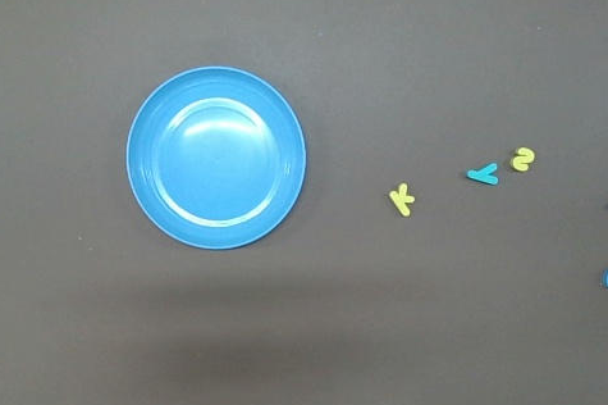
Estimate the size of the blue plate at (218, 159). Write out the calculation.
Physical size ~ 19.7 cm
Edge pixels: (216, 67), (216, 247)
Size in pixels = 247 - 67 = 180 px
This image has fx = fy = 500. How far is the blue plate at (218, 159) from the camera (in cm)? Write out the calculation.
Depth = focal length * physical size / size in pixels = 500 * 19.7 / 180 = 54.7 cm
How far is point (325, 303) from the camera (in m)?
0.59
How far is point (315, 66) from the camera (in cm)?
54.5
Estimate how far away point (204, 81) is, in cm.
54.2
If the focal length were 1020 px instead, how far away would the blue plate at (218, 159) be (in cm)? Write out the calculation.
Depth = focal length * physical size / size in pixels = 1020 * 19.7 / 180 = 111.6 cm
